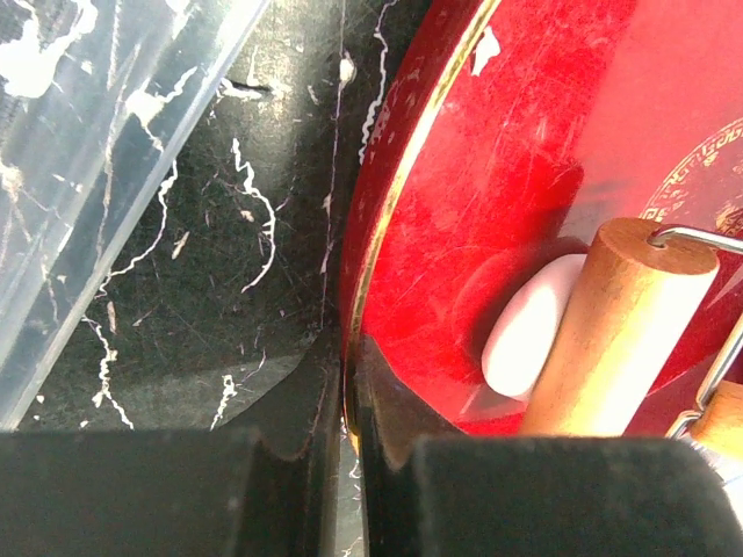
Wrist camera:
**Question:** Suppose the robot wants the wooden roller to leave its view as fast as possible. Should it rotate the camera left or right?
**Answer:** left

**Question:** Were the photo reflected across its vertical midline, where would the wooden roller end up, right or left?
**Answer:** left

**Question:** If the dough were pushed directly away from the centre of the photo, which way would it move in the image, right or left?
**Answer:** right

